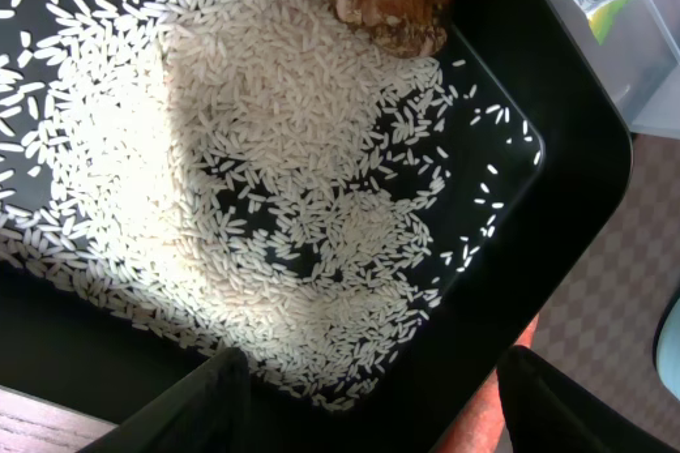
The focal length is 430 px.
The fingertips would come level with the black tray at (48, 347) after a forward move of 0.9 in.
With respect to the fingers, the black tray is located on the left.
